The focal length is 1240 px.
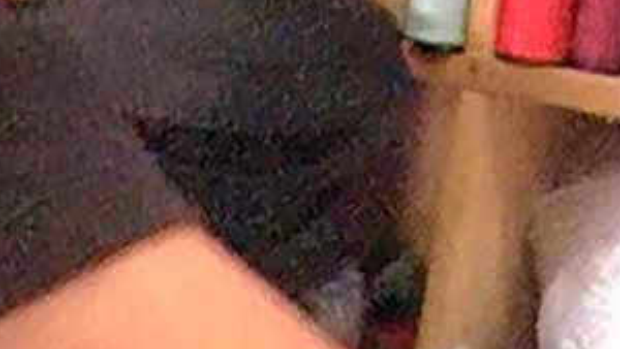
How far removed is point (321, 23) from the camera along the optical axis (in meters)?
0.92

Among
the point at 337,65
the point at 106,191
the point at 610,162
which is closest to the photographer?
the point at 610,162

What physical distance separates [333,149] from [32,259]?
297mm

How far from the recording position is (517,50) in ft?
2.82

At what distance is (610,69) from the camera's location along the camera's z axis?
802 millimetres

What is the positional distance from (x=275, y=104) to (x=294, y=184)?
6.4 centimetres

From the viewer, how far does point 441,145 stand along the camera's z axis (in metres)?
0.86

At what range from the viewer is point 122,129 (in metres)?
1.03

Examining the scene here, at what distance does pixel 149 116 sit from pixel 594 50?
0.38m

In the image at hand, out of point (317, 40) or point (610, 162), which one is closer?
point (610, 162)

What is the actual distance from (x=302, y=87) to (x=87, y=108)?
0.689ft

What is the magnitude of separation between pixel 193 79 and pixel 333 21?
0.474ft

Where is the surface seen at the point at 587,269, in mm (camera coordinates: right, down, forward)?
(194, 67, 859)

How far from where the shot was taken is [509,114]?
0.85m

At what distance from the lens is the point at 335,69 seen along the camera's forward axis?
2.998ft

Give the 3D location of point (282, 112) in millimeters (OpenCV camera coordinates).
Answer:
(-21, -47, 953)

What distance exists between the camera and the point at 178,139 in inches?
39.73

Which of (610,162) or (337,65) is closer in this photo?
(610,162)

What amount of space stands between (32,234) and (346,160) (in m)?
0.30

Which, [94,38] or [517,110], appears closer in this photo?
[517,110]

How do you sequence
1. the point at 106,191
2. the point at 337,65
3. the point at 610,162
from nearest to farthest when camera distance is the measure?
the point at 610,162 < the point at 337,65 < the point at 106,191

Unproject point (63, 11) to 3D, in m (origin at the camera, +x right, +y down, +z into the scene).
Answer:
(-0.206, -0.137, 1.051)

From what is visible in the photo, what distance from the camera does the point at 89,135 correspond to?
3.421 feet
